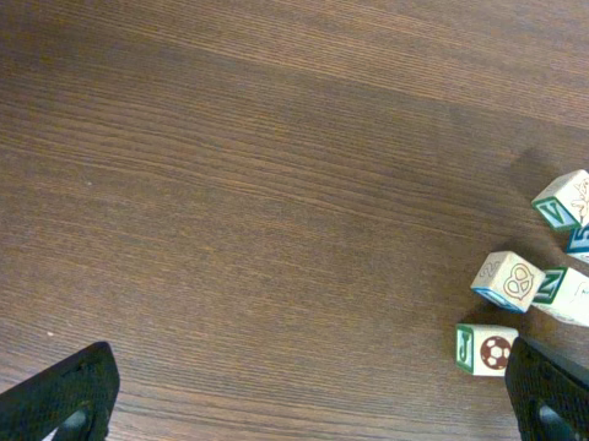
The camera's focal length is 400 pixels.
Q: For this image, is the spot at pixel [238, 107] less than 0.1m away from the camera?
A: No
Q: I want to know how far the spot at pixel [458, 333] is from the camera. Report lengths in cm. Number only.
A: 28.0
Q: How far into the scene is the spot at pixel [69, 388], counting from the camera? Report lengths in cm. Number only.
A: 7.9
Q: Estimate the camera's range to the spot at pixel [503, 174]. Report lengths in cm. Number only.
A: 30.1
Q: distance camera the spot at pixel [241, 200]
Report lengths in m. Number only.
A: 0.298
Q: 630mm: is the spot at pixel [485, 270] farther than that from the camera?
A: No
